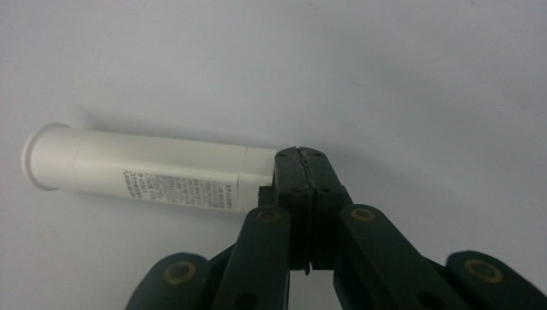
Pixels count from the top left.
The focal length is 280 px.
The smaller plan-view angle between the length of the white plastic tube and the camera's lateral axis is 6 deg.
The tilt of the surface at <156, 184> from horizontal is 29 deg.
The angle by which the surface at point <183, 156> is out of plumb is 53 deg.
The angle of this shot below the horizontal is 85 deg.
